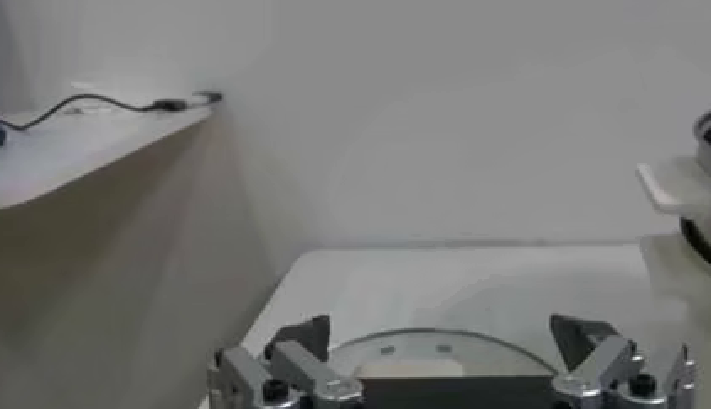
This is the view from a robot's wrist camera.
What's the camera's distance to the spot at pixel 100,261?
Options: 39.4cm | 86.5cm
86.5cm
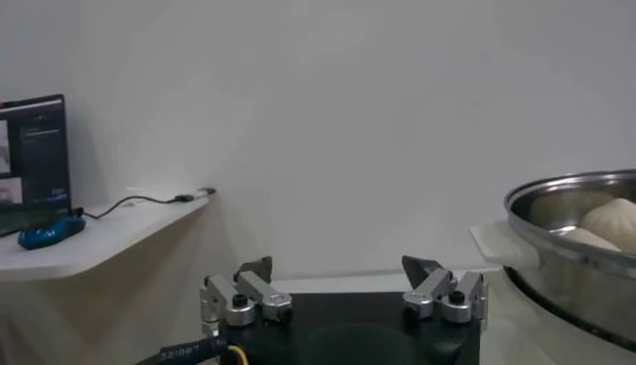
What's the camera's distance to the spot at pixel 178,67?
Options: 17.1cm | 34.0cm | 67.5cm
67.5cm
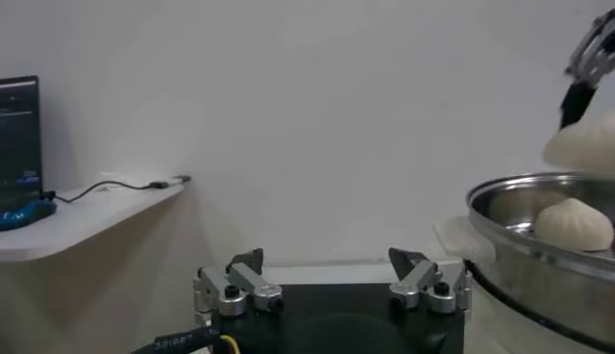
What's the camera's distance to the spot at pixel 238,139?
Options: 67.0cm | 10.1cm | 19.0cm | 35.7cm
67.0cm
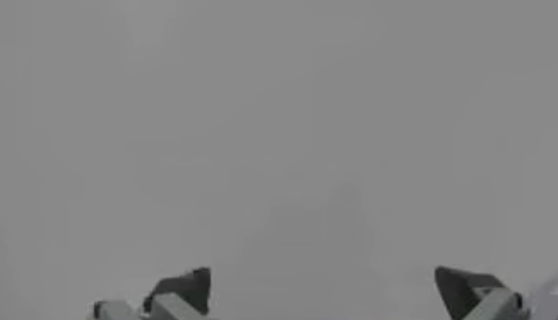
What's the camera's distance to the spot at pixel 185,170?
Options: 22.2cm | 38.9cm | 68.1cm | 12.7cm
68.1cm
